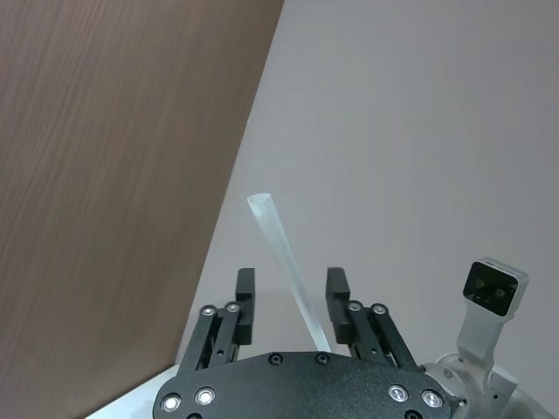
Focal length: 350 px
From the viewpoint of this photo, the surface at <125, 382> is 62.1 centimeters away.
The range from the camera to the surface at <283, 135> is 77.9 centimeters.
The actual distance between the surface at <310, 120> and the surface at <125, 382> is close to 63.9 centimeters.
